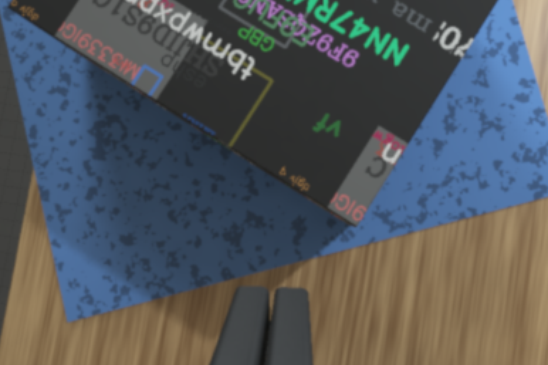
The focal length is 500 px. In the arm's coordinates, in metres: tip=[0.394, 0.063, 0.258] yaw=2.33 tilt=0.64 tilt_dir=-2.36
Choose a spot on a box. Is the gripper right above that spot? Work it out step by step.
Box: at (274, 30)
Going straight down, the gripper lands at: (315, 254)
Offset right in the image ≈ -0.022 m
Offset up in the image ≈ 0.126 m
Image right, in the arm's axes = (cos(yaw), sin(yaw)) = (cos(2.33), sin(2.33)) = (-0.688, 0.725)
Image up, in the arm's axes = (-sin(yaw), cos(yaw)) = (-0.725, -0.688)
Move = offset right × image right + offset up × image up = -0.022 × (-0.688, 0.725) + 0.126 × (-0.725, -0.688) = (-0.076, -0.103) m
Goal = tip + move = (0.394, 0.063) + (-0.076, -0.103) = (0.318, -0.040) m
Distance to move = √((-0.076)² + (-0.103)²) = 0.128 m
Lined up (within 0.02 m)? 0.128 ≥ 0.02, so no
